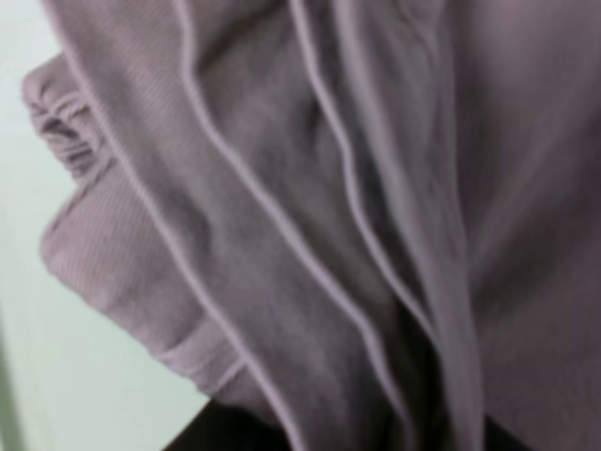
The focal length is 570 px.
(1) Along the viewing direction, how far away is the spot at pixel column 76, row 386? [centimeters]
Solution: about 25.9 centimetres
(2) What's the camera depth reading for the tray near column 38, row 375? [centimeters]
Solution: about 25.9 centimetres
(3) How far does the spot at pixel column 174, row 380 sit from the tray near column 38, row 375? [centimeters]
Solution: about 6.2 centimetres
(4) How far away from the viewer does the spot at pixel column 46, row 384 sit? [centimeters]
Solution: about 26.0 centimetres
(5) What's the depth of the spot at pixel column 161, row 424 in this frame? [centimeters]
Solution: about 26.1 centimetres
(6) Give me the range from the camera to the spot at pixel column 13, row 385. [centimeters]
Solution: about 26.0 centimetres
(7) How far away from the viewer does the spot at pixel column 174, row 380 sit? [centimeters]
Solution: about 25.5 centimetres
